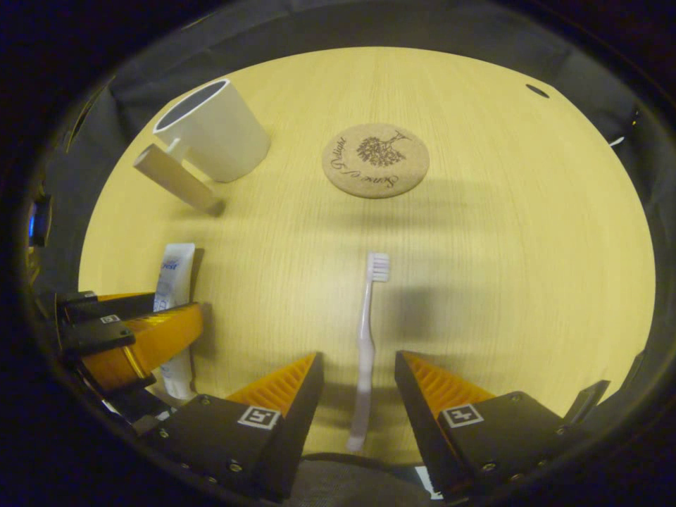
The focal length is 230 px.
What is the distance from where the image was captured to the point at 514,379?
0.347 feet

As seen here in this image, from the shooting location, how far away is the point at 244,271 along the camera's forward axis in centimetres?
16.2

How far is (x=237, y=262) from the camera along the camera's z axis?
0.165 m

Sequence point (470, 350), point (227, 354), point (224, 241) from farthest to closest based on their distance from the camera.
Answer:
point (224, 241) → point (227, 354) → point (470, 350)

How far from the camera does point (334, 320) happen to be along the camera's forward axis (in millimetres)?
142

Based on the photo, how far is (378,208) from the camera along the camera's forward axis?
15.6 cm

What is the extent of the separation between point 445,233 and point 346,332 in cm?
10.1

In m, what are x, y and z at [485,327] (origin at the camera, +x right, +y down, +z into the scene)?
(0.099, 0.057, 0.122)

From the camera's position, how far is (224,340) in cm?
15.1

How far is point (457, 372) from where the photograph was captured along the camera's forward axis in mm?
119

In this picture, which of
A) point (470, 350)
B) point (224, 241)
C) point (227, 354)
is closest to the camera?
point (470, 350)

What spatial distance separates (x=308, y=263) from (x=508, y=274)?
14.4 cm

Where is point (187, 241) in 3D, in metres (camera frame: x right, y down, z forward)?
(-0.145, -0.014, 0.182)

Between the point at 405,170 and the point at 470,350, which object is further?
the point at 405,170

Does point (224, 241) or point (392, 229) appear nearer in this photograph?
point (392, 229)

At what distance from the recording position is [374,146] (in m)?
0.168

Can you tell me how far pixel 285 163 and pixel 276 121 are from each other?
8.3cm

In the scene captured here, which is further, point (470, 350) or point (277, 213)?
point (277, 213)

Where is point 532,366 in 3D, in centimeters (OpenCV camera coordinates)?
(14.9, 10.0, 10.5)

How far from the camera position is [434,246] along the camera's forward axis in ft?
0.466

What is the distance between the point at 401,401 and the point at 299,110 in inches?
12.68

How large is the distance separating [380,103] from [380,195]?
0.140 m

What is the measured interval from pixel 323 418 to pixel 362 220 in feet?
0.558
